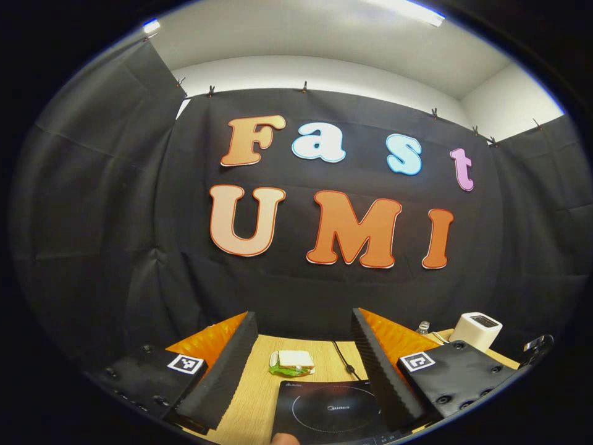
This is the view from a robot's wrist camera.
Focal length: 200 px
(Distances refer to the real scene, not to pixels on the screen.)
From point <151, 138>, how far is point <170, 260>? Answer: ~65.2 cm
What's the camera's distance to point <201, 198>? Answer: ~77.6 cm
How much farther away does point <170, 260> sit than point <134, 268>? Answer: ~14.9 cm
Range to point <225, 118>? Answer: ~82.5 cm
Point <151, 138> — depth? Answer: ~65.6 cm
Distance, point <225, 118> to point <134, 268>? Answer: ~88.5 cm
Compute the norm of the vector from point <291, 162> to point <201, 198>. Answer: ~42.0 cm
